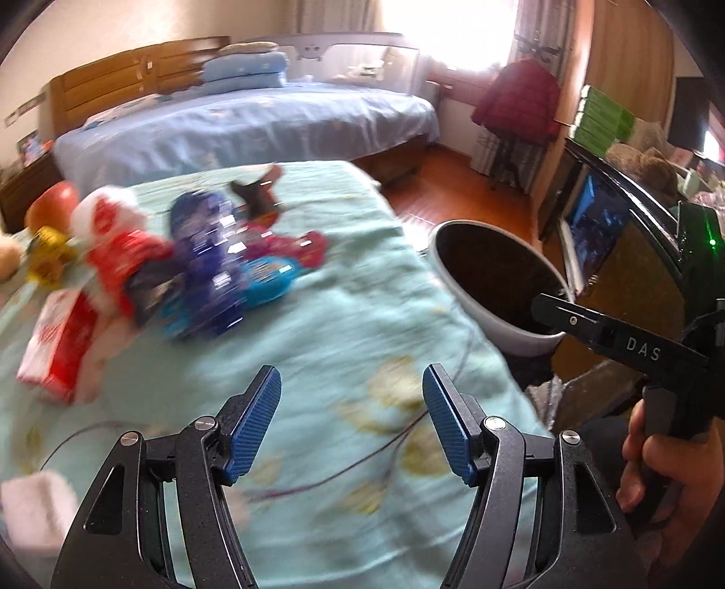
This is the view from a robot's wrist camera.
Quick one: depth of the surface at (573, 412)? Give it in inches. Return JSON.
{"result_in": 14.4}
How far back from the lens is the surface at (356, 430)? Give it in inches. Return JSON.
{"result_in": 5.3}
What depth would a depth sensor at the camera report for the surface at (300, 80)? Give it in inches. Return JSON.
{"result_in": 68.3}
